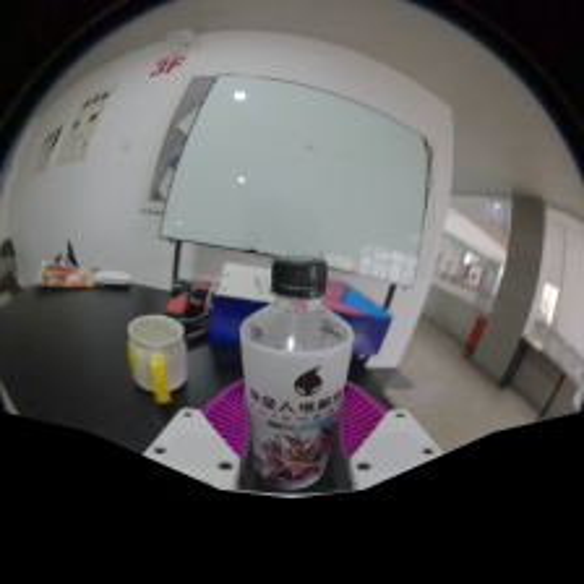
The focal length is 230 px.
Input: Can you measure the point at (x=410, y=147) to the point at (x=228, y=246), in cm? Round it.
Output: ~108 cm
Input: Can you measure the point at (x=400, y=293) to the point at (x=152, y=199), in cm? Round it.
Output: ~182 cm
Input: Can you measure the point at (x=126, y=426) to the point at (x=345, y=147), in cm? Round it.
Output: ~116 cm
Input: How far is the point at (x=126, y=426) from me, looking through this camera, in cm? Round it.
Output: ~18 cm
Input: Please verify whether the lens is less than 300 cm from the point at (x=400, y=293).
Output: yes
